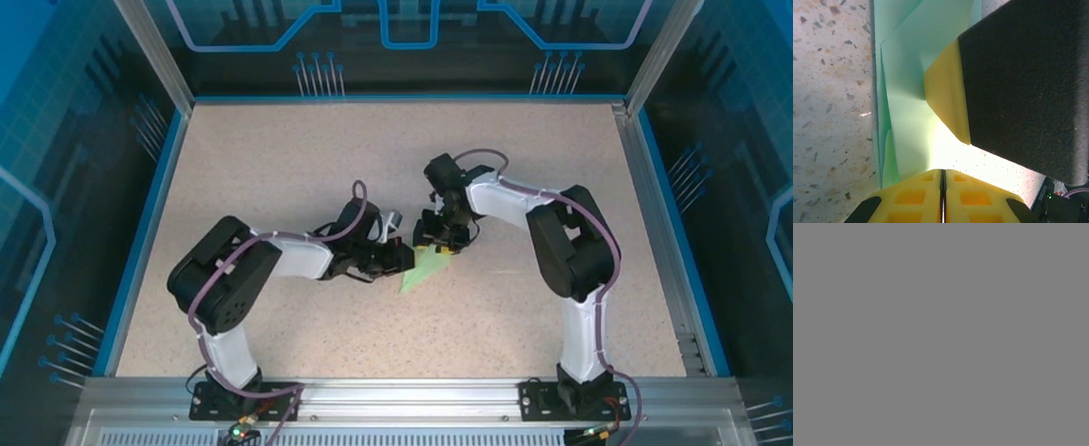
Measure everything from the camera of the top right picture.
1. Work out how far left or right the paper at (909,116) is from the claw. Spell it out.
Left by two centimetres
2. image from the wrist: is it up or down to get on the paper at (909,116)
Up
3. How far forward, along the gripper's axis, is the paper at (909,116) from the tips of the jaws? Spell it out.
Two centimetres
